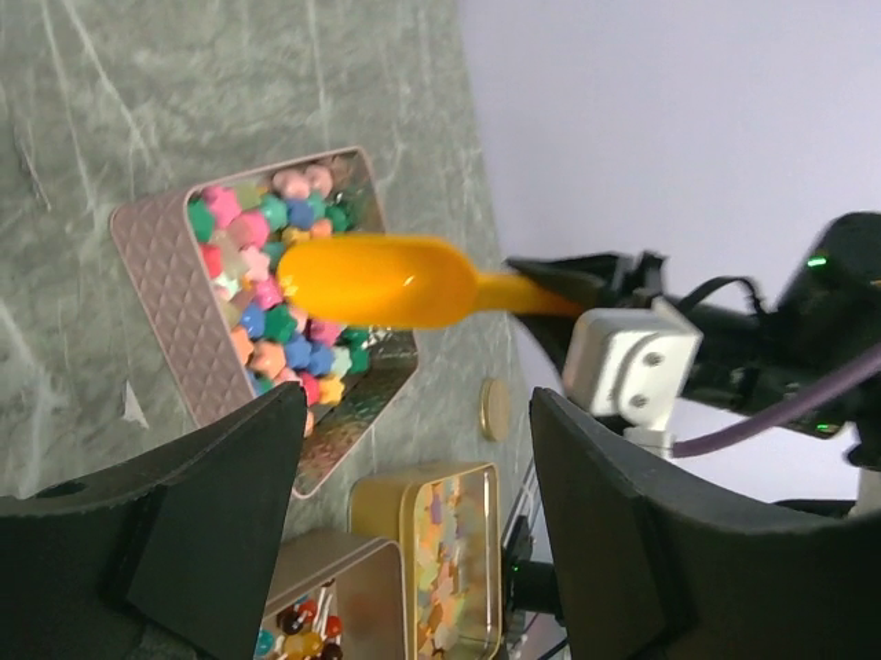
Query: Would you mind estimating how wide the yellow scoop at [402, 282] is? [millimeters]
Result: 55
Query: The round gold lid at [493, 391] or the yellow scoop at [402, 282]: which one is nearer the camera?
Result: yellow scoop
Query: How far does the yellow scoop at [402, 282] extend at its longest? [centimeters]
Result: 16.3
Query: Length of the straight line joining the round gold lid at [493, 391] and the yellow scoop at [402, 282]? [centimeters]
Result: 39.2
